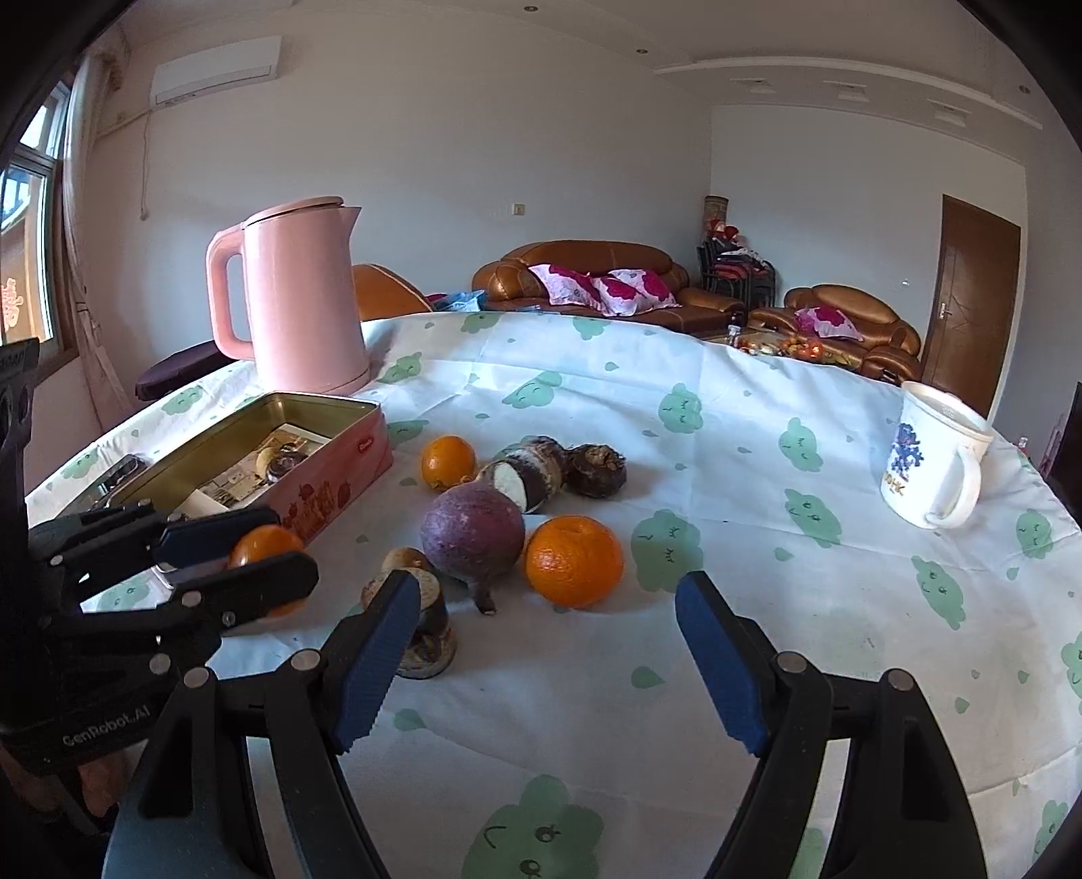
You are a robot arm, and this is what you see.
Moving the orange near (573, 556) toward the pink kettle: is that a move to the left or to the right in this view? left
Depth check: is the pink kettle closer to or farther from the camera than the orange near (573, 556) is? Answer closer or farther. farther
Is the orange near (573, 556) too wide to fit between gripper fingers opened all the way to 2.8 cm? Return a boolean. true
For the pink kettle to reach the orange near (573, 556), which vertical direction in the image does it need to move? down
